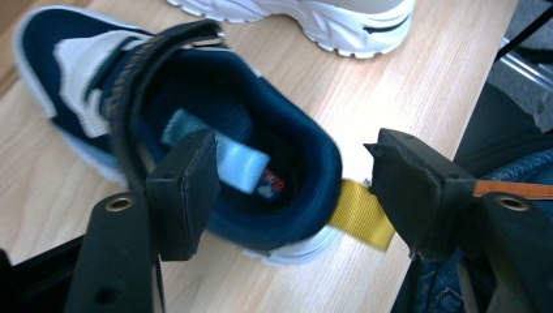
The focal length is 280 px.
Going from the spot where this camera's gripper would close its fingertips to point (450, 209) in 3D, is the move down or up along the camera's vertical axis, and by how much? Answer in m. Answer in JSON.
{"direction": "down", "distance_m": 0.018}

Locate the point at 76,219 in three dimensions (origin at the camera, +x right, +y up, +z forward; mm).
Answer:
(-130, -41, 182)

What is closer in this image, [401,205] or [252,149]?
[401,205]

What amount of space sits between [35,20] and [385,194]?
0.705 ft

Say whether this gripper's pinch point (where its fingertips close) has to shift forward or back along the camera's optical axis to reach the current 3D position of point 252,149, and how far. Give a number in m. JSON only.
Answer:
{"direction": "forward", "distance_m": 0.032}

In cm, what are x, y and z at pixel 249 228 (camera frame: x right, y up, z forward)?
(-1.1, -3.1, 12.0)

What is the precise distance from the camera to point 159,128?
141mm

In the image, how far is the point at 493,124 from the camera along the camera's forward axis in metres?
0.306

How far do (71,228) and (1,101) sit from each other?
0.100 metres

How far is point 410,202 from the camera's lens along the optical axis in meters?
0.083

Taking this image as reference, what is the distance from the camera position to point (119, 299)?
4.8 cm

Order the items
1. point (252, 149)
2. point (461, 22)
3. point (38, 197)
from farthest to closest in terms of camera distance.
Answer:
point (461, 22), point (38, 197), point (252, 149)

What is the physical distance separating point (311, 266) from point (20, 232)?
18.7cm

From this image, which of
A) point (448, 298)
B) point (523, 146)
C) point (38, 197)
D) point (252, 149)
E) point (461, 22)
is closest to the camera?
point (252, 149)

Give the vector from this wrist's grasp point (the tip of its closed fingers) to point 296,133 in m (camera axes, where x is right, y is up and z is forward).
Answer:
(0.005, 0.006, 0.024)

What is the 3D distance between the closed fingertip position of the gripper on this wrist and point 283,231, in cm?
3.5

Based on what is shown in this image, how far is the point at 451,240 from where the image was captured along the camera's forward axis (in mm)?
74

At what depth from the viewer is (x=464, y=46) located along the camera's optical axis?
246mm

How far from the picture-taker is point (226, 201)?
135mm

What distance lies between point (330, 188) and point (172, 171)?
0.060 m

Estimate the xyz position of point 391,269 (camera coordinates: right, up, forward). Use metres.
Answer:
(0.082, -0.080, 0.200)

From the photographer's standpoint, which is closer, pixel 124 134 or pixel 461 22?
pixel 124 134

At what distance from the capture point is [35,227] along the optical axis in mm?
178

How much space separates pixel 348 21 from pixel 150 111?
14.5cm

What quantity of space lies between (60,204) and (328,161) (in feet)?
0.582

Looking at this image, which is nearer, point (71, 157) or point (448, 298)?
point (71, 157)

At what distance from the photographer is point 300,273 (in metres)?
0.192
